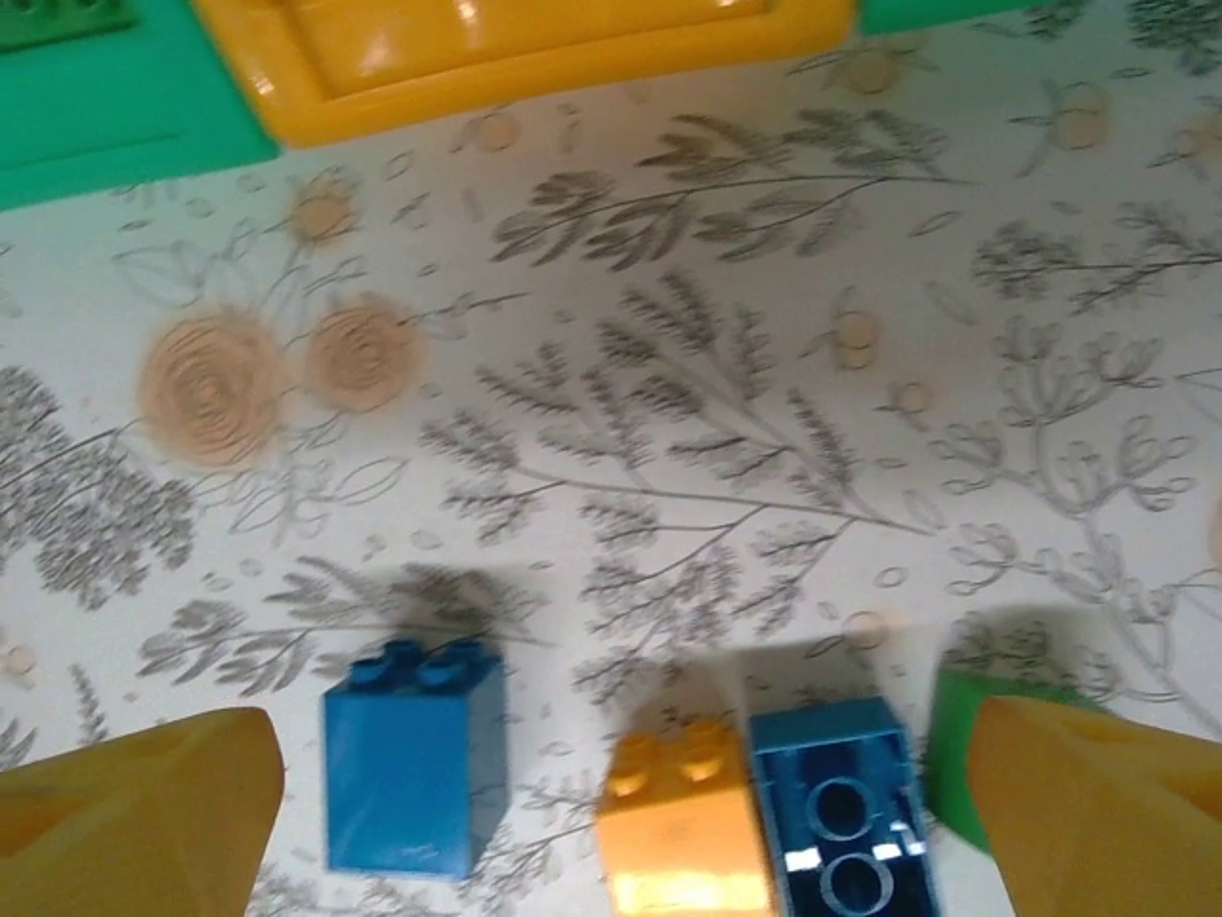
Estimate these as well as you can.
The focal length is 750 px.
[request] Which direction, as seen by the camera, would carry the yellow lego near [676, 822] away from the small blue studded plastic brick near [413, 725] rather than toward it: right or left?
[reply] Right
[request] From the camera's view, to catch the small blue studded plastic brick near [413, 725] before it topples sideways into the yellow lego near [676, 822], put the support on its right or left side?
[reply] Right
